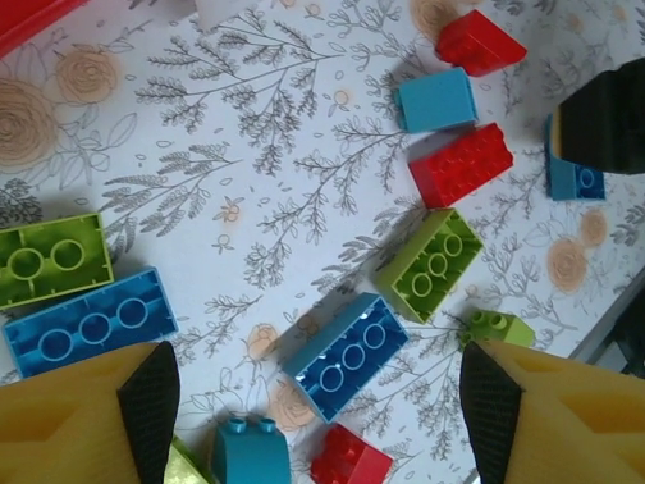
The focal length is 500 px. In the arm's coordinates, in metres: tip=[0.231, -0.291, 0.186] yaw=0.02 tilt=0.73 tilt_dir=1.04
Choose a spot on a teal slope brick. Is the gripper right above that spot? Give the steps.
Teal slope brick: pixel (250, 451)
Going straight down, the gripper lands at: (174, 302)
Gap right in the image ≈ 0.034 m
Gap up in the image ≈ -0.070 m
Image right, in the arm's axes = (cos(yaw), sin(yaw)) = (cos(0.02), sin(0.02)) = (1.000, 0.020)
Image up, in the arm's axes = (-sin(yaw), cos(yaw)) = (-0.020, 1.000)
Move = gap right × image right + gap up × image up = 0.034 × (1.000, 0.020) + (-0.070) × (-0.020, 1.000) = (0.035, -0.069) m
Target = tip + move = (0.231, -0.291) + (0.035, -0.069) = (0.266, -0.360) m
Distance to move = √(0.035² + (-0.069)²) = 0.077 m
Lined up (within 0.02 m)? 0.077 ≥ 0.02, so no
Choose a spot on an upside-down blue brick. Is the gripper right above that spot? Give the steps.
Upside-down blue brick: pixel (346, 355)
Going straight down, the gripper lands at: (174, 302)
Gap right in the image ≈ 0.088 m
Gap up in the image ≈ -0.031 m
Image right, in the arm's axes = (cos(yaw), sin(yaw)) = (cos(0.02), sin(0.02)) = (1.000, 0.020)
Image up, in the arm's axes = (-sin(yaw), cos(yaw)) = (-0.020, 1.000)
Move = gap right × image right + gap up × image up = 0.088 × (1.000, 0.020) + (-0.031) × (-0.020, 1.000) = (0.089, -0.029) m
Target = tip + move = (0.231, -0.291) + (0.089, -0.029) = (0.320, -0.320) m
Distance to move = √(0.089² + (-0.029)²) = 0.094 m
Lined up (within 0.02 m)? 0.094 ≥ 0.02, so no
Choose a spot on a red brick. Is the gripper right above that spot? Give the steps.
Red brick: pixel (348, 461)
Going straight down, the gripper lands at: (174, 302)
Gap right in the image ≈ 0.082 m
Gap up in the image ≈ -0.081 m
Image right, in the arm's axes = (cos(yaw), sin(yaw)) = (cos(0.02), sin(0.02)) = (1.000, 0.020)
Image up, in the arm's axes = (-sin(yaw), cos(yaw)) = (-0.020, 1.000)
Move = gap right × image right + gap up × image up = 0.082 × (1.000, 0.020) + (-0.081) × (-0.020, 1.000) = (0.084, -0.079) m
Target = tip + move = (0.231, -0.291) + (0.084, -0.079) = (0.315, -0.370) m
Distance to move = √(0.084² + (-0.079)²) = 0.115 m
Lined up (within 0.02 m)? 0.115 ≥ 0.02, so no
